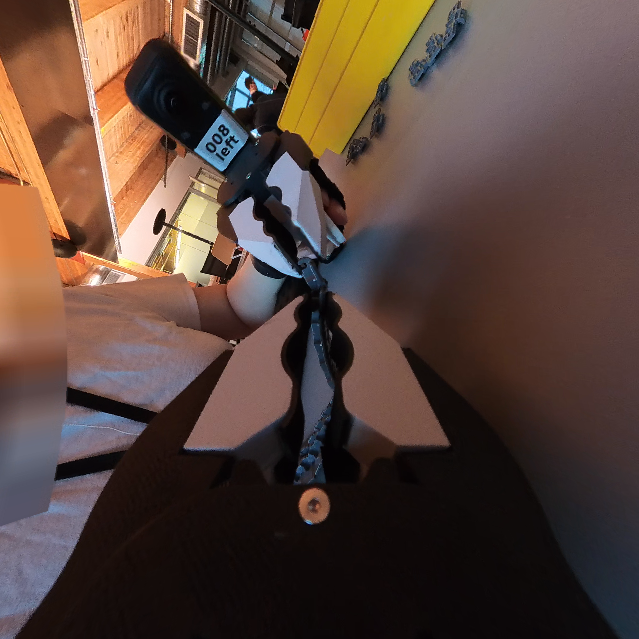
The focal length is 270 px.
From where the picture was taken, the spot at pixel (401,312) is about 158 millimeters away.
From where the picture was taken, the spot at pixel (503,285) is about 106 millimeters away.
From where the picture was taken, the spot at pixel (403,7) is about 275 millimeters away.
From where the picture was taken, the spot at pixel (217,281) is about 3766 millimeters away.
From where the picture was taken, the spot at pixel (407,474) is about 60 millimeters away.
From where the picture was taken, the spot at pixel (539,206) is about 104 millimeters away.
